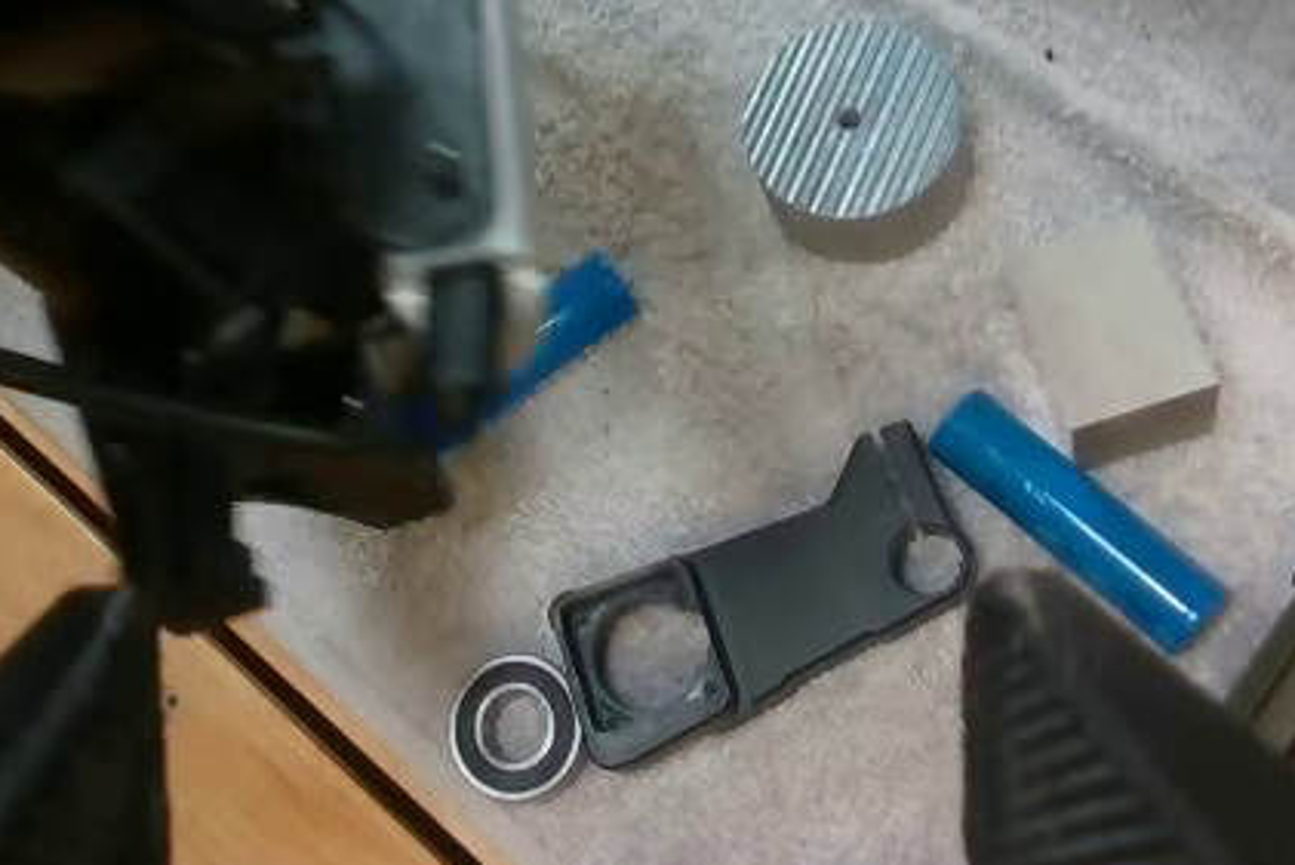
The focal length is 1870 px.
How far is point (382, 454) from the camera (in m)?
0.327
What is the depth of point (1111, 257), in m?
0.385
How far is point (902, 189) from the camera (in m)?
0.415
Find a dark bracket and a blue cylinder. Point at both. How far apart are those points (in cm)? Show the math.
Dark bracket: at (801, 592), depth ≈ 40.5 cm
Blue cylinder: at (1075, 518), depth ≈ 39.2 cm
Offset in the image plane ≈ 5.7 cm
Depth offset = 40.5 - 39.2 = 1.3 cm
Total distance = sqrt(offset in the image plane^2 + depth offset^2) = sqrt(5.7^2 + 1.3^2) = 5.8 cm
